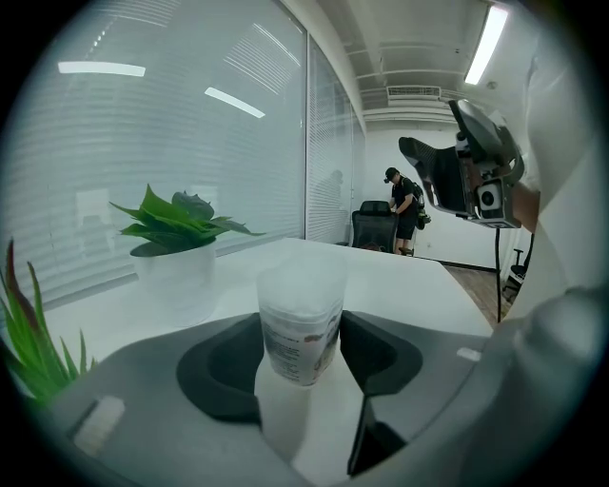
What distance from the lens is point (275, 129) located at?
0.50 metres

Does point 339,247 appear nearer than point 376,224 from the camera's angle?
Yes

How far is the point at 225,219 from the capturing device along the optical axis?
0.601 feet

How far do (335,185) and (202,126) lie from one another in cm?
99.6

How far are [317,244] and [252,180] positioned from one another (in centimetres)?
33.6

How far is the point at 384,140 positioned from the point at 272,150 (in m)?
2.84

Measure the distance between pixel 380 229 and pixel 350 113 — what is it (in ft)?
4.69

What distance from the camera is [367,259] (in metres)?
0.39

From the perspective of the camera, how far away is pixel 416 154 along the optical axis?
12.6cm

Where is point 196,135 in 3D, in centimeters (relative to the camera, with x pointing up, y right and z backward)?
(28.6, -28.6, -27.4)

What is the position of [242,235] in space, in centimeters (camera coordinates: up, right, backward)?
(2.6, -21.7, -47.8)

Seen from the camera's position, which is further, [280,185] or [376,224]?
[376,224]

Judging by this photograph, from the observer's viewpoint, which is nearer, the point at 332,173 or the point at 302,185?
the point at 302,185

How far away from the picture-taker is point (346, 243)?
137.1 centimetres

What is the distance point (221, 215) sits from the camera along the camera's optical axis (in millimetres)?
400

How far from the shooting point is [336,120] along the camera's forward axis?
3.237ft

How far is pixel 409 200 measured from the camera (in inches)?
67.91

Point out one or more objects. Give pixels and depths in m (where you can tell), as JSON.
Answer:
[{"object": "white pot", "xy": [176, 276], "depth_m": 0.120}, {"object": "tub", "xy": [300, 323]}]
